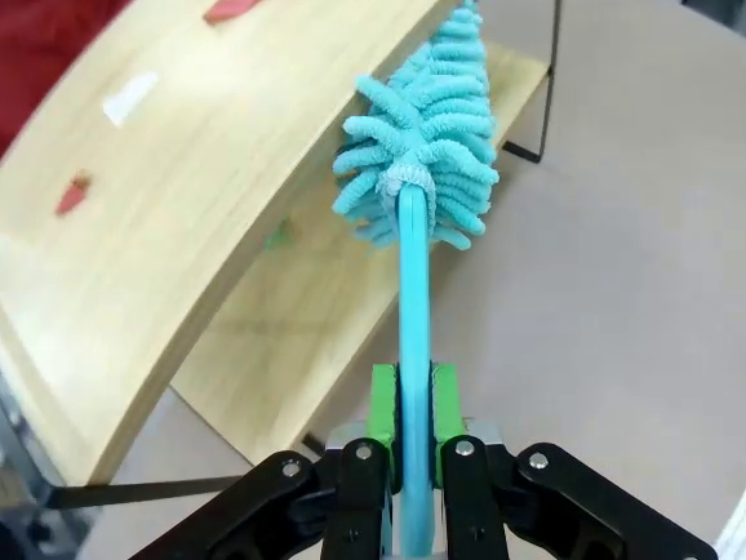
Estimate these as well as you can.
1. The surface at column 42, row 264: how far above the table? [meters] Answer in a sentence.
It's 0.342m up.
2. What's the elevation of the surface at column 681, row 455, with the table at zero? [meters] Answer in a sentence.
It's 0.000m up.
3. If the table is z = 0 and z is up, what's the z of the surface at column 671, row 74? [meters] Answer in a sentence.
It's 0.000m up.
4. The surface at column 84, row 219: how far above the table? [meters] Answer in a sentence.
Its height is 0.342m.
